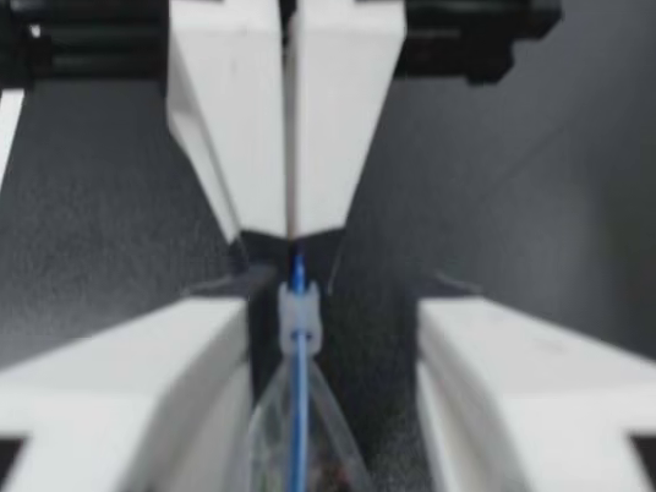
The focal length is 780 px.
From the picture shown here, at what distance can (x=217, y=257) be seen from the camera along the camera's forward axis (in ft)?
1.158

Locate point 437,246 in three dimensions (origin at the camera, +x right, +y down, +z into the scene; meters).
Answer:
(0.051, 0.000, 0.366)

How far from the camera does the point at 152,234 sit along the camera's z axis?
0.357 m

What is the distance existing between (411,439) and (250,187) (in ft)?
0.653

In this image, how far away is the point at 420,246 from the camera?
365mm

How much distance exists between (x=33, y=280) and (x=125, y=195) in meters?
0.058

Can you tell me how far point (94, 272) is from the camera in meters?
0.345

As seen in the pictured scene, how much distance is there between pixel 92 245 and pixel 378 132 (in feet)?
0.496

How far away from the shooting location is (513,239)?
37.1cm

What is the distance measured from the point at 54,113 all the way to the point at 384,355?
7.99 inches

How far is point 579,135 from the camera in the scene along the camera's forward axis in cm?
40.8

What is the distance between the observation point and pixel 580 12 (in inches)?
18.12

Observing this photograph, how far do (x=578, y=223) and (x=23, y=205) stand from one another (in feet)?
0.863

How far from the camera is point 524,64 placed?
431 millimetres

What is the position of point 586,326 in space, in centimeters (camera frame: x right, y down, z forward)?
(11.6, 3.6, 34.9)

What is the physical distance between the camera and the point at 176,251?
35.3 cm

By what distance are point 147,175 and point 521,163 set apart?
0.609ft

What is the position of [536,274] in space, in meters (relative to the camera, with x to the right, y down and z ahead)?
(0.097, 0.013, 0.361)
